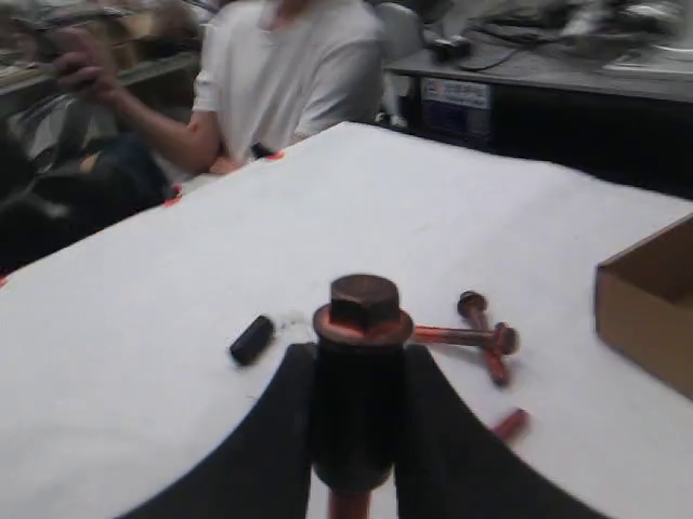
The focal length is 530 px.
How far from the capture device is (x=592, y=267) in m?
0.352

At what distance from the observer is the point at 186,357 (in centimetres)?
36.4

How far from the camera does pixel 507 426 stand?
0.863 ft

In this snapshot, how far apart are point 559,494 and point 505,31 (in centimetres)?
73.0

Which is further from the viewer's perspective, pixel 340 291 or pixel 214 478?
pixel 340 291

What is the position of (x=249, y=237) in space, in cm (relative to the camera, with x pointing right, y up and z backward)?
(-9.6, 0.0, -49.2)

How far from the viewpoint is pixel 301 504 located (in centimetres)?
6.5

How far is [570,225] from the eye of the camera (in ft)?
1.306

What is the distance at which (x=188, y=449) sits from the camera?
0.974 feet

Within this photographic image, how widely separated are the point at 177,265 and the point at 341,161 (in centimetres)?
22.1

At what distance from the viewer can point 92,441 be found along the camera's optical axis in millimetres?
319

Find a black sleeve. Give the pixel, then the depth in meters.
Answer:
(353, 422), 0.099 meters

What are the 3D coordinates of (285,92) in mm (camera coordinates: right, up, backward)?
(-108, 233, -851)

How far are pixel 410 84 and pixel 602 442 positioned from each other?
56.6cm

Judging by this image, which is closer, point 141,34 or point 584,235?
point 584,235

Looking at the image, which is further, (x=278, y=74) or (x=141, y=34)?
(x=141, y=34)

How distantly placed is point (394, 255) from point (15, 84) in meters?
1.662

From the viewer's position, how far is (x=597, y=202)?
0.416 meters
